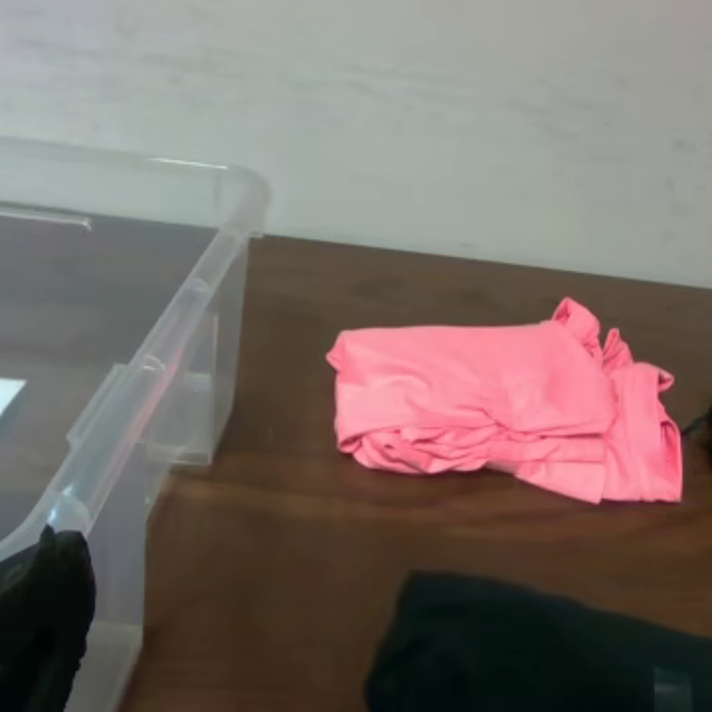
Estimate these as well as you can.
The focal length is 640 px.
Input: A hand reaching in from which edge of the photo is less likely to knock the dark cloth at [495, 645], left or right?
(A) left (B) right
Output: A
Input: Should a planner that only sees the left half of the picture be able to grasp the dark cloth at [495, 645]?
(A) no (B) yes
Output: A
